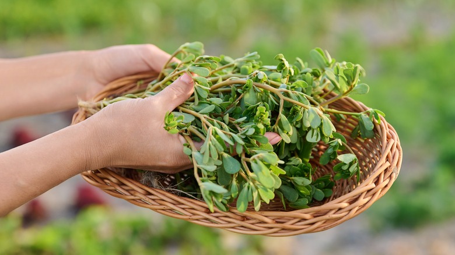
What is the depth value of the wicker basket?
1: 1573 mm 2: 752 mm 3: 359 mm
2
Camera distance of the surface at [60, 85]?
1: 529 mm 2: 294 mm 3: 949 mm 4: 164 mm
3
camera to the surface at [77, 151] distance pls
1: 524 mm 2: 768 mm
2
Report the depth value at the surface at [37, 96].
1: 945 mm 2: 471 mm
1
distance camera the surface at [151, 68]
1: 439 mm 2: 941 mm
2
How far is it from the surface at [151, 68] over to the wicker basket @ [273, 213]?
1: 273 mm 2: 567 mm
1
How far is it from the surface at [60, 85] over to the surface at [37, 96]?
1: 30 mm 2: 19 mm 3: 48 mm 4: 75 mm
1
